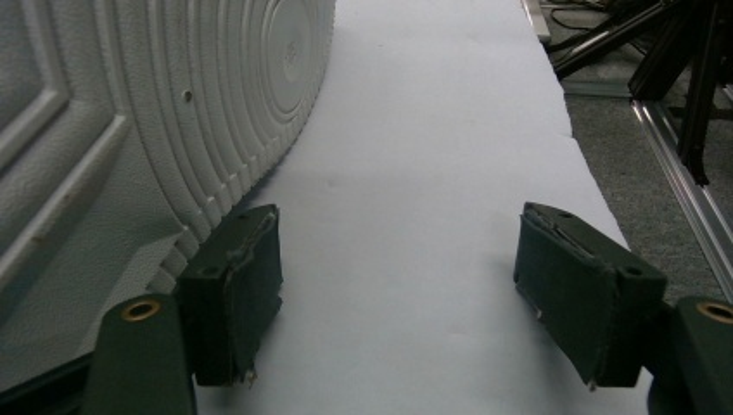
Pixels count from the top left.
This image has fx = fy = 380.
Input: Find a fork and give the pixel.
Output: No fork in view, so I can't say.
